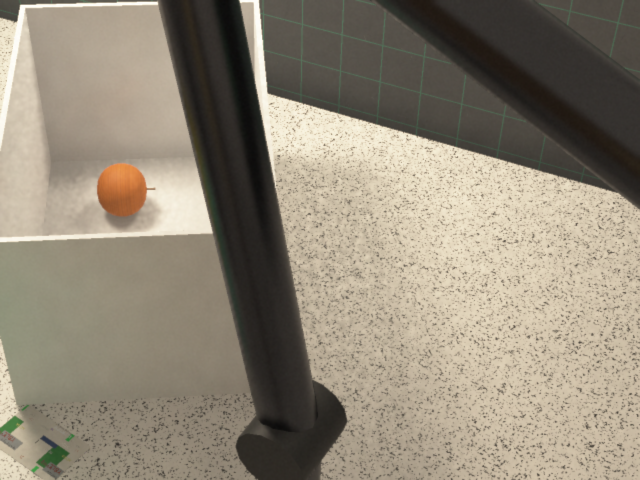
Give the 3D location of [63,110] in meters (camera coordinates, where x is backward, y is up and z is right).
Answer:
(-1.376, 0.152, -0.301)

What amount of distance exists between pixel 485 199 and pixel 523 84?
866 millimetres

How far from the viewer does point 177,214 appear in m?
1.363

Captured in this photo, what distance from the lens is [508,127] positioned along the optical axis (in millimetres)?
1458

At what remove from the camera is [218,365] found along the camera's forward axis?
114.3 cm

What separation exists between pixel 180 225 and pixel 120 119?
6.06 inches

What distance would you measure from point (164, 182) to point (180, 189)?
0.024 metres

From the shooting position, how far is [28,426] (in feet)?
3.729

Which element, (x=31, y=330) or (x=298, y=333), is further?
(x=31, y=330)

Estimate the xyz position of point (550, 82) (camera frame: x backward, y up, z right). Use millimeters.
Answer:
(-536, 72, 105)

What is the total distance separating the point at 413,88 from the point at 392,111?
0.051 m

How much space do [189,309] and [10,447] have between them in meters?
0.222

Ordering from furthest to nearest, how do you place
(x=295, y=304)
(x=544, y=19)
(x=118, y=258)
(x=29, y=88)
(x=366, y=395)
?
(x=29, y=88) > (x=366, y=395) > (x=118, y=258) > (x=295, y=304) > (x=544, y=19)

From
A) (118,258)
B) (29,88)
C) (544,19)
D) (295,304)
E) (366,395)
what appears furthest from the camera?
(29,88)

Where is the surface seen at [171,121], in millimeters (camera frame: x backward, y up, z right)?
(-1401, 142, -178)

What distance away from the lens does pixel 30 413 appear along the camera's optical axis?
1148 mm

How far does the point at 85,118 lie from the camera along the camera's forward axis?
4.550 feet

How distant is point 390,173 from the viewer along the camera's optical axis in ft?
4.698

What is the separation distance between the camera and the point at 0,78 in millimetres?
1554

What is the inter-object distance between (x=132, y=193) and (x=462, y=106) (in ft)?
1.416

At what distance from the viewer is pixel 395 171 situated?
1.435 meters
